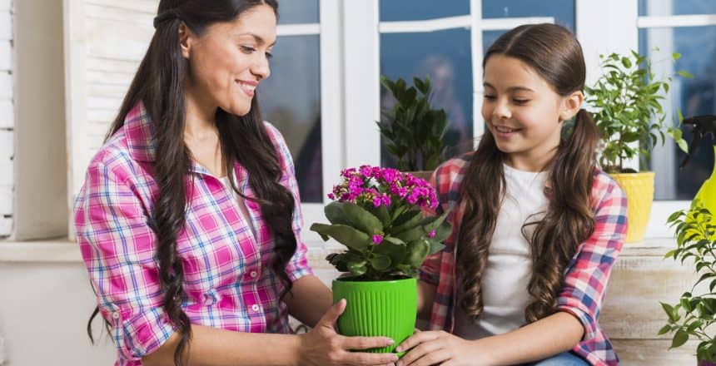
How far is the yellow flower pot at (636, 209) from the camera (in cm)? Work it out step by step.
Edges: (631, 173), (635, 242)
Physical size: about 16.8 cm
Size in pixels = sqrt((635 - 631)^2 + (242 - 173)^2) = 69 px
Focal length: about 750 px
Depth = focal length * physical size / size in pixels = 750 * 16.8 / 69 = 182.6 cm
